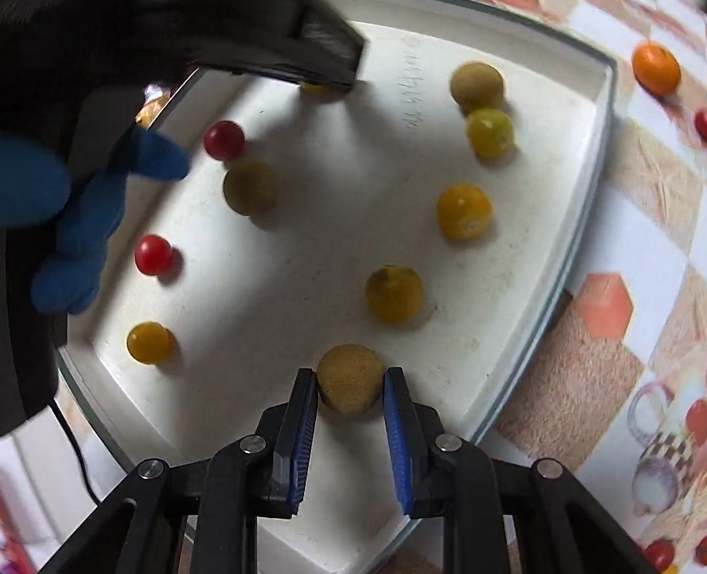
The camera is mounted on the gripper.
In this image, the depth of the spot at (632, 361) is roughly 109 mm.
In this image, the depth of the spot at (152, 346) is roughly 141 mm.
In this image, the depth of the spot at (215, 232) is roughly 161 mm.
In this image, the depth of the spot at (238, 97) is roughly 185 mm.
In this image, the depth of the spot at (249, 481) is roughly 67 mm.
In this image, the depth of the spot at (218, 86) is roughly 174 mm.
